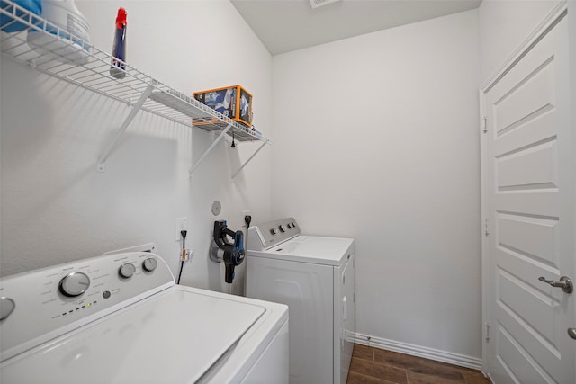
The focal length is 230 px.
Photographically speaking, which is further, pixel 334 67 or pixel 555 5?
pixel 334 67

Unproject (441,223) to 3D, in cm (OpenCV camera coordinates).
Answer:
(130, 27, 195)

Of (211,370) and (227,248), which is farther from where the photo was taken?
(227,248)

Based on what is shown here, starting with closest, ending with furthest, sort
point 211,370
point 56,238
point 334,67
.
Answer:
1. point 211,370
2. point 56,238
3. point 334,67

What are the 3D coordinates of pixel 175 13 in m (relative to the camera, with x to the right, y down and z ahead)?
(-0.65, -1.03, 1.33)

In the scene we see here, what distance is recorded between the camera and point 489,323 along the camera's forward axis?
5.70ft

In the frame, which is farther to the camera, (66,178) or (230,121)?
(230,121)

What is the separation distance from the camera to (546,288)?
114 cm

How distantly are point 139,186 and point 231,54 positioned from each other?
1.36m

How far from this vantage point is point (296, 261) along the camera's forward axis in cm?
154

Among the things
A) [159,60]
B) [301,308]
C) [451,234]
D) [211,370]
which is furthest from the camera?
[451,234]

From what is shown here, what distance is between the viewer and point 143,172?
3.72 ft

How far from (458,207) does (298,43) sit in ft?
7.11

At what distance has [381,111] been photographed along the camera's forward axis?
2154mm

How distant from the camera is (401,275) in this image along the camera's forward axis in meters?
2.04

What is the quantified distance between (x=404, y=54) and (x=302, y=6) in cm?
100

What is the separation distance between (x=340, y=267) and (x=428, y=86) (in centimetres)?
176

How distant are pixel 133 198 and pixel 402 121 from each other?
7.01 ft

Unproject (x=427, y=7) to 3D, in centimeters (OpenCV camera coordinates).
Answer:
(115, -152, 190)

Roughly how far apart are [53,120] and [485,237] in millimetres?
2611

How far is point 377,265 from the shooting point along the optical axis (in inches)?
83.2

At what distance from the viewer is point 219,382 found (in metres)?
0.56

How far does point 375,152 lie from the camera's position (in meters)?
2.15
